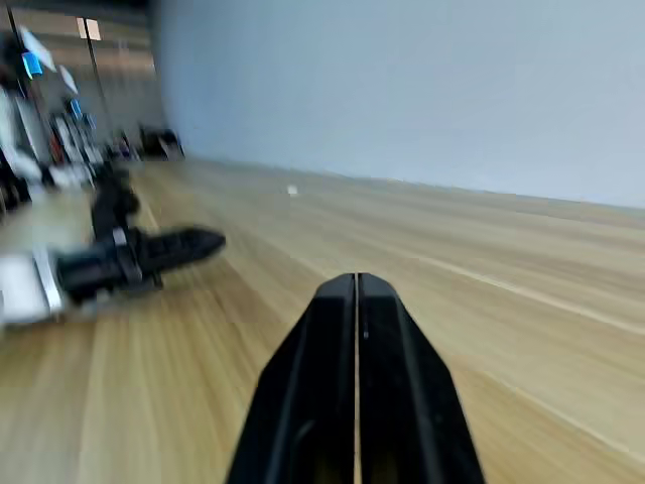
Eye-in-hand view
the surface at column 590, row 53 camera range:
0.434 m
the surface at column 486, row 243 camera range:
0.399 m
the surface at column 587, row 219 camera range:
0.453 m
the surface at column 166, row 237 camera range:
0.284 m
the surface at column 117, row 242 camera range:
0.259 m
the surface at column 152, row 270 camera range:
0.268 m
